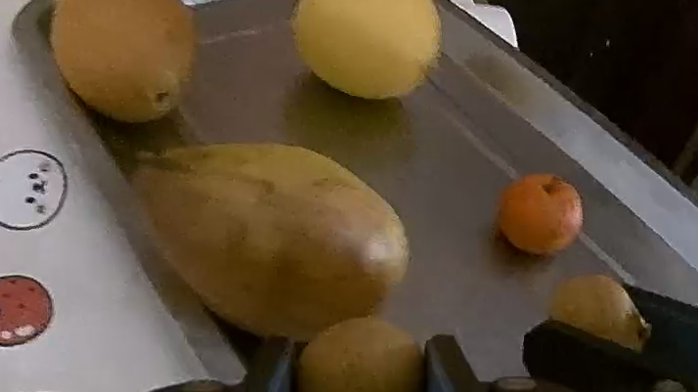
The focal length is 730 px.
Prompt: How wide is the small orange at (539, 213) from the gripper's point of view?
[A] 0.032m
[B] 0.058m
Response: A

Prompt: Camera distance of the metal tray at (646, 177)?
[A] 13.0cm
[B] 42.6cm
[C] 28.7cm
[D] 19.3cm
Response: C

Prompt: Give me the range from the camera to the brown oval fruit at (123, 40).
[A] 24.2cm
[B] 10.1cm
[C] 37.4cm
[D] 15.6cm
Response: A

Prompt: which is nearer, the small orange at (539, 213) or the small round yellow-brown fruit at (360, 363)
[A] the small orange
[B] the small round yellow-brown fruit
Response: B

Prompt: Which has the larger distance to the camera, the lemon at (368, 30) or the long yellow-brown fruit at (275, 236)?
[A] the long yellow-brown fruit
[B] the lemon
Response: B

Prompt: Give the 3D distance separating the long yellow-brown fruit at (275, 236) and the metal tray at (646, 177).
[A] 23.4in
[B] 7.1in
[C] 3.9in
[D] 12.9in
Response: B

